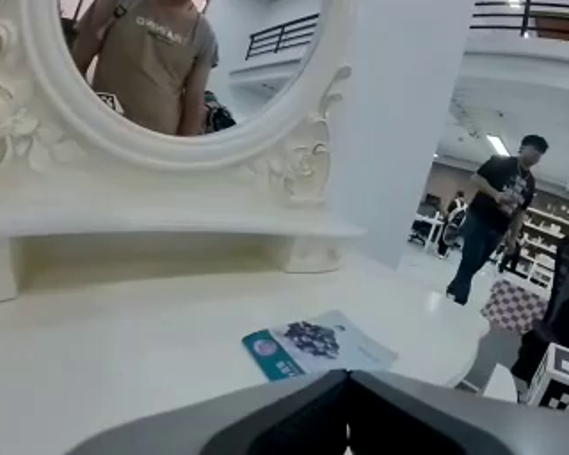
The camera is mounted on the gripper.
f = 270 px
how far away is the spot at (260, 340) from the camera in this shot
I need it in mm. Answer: I'd estimate 294 mm.
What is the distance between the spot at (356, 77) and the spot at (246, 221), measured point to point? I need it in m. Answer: About 0.441 m apart.
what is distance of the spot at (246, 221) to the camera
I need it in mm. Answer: Depth: 414 mm.
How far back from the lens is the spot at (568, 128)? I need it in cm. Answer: 228.0 cm.
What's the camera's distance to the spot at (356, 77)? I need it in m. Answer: About 0.575 m.
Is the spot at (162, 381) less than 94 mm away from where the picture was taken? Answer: No.
